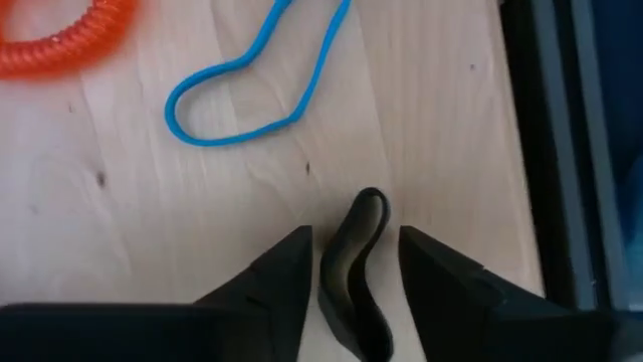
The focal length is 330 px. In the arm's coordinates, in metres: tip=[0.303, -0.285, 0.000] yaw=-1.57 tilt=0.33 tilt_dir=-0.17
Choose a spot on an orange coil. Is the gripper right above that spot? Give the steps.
Orange coil: pixel (54, 54)
Where the gripper would land: (353, 240)
Offset right in the picture ~ -0.094 m
Offset up in the picture ~ 0.060 m
Picture right, in the arm's axes = (cos(yaw), sin(yaw)) = (cos(-1.57), sin(-1.57)) = (0.001, -1.000)
Picture up, in the arm's axes = (-sin(yaw), cos(yaw)) = (1.000, 0.001)
Move = offset right * picture right + offset up * picture up = -0.094 * (0.001, -1.000) + 0.060 * (1.000, 0.001) = (0.060, 0.094) m
Target = tip + move = (0.303, -0.285) + (0.060, 0.094) = (0.363, -0.191) m
Length of the move = sqrt(0.060**2 + 0.094**2) = 0.112 m
Lined up (within 0.02 m)? 0.112 >= 0.02, so no
